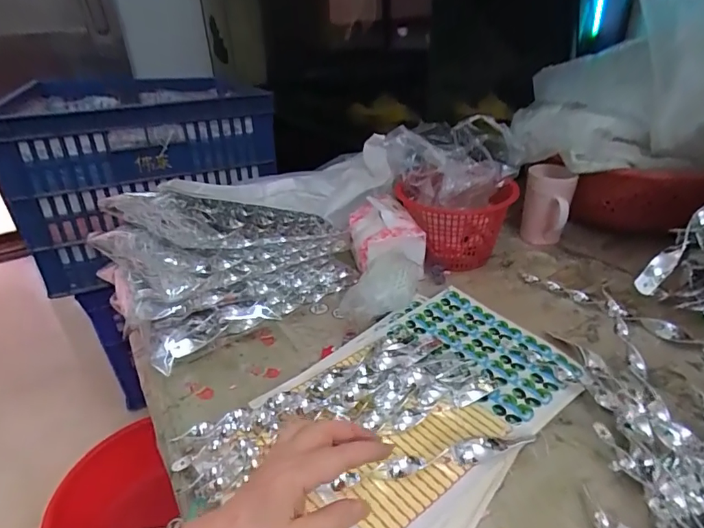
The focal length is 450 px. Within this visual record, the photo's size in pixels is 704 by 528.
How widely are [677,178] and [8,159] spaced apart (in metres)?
1.262

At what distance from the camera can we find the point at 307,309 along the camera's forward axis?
26.08 inches

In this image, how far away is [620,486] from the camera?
0.409 metres

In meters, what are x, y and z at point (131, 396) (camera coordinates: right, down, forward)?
(-0.629, 0.377, 1.286)

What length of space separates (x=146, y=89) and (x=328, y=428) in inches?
73.72

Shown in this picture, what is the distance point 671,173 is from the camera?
73.2cm

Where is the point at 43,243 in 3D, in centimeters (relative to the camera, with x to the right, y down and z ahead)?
(-70.3, -4.6, 102.4)

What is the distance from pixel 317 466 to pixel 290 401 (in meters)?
0.169

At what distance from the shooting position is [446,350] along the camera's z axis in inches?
21.80

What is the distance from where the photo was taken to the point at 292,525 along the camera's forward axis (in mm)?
281

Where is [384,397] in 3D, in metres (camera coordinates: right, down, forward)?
(0.034, 0.142, 0.477)

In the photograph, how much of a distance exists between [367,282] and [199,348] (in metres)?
0.236

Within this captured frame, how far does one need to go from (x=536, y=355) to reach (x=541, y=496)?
0.579ft

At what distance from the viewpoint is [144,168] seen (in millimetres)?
1066

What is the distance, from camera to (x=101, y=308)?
3.796ft

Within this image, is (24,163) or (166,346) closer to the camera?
(166,346)

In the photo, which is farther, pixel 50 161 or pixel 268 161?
pixel 268 161

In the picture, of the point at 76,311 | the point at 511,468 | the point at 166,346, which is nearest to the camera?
the point at 511,468

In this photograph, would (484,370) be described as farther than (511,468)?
Yes

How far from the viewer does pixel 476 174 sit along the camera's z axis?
709mm

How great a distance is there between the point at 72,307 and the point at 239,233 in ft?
6.887

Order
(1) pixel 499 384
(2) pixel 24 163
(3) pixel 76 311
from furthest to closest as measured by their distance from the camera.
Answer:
(3) pixel 76 311 → (2) pixel 24 163 → (1) pixel 499 384

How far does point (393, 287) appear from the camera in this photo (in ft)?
1.985
